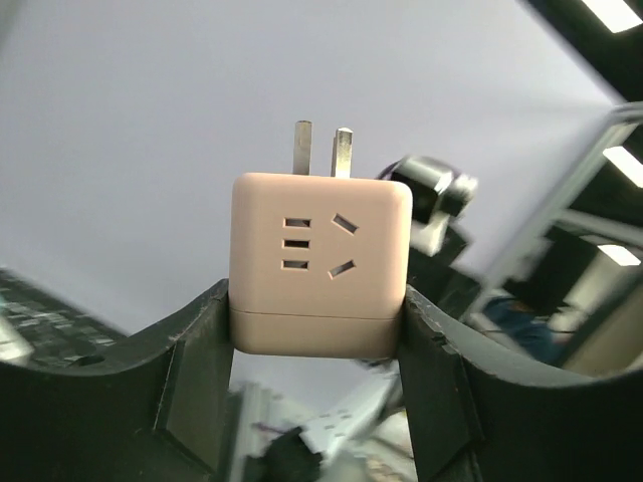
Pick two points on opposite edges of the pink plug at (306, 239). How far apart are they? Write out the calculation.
Physical span ~ 5.4 cm
Edges: (231, 235), (408, 245)
Span in pixels = sqrt((408 - 231)**2 + (245 - 235)**2) = 177 px
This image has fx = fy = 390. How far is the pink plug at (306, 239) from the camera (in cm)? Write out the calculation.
Depth = focal length * physical span / span in pixels = 390 * 5.4 / 177 = 11.9 cm
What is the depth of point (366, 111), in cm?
73.5
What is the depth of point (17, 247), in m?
0.746
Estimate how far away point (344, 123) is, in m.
0.738
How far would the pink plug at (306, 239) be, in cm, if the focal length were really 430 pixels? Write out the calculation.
Depth = focal length * physical span / span in pixels = 430 * 5.4 / 177 = 13.1 cm
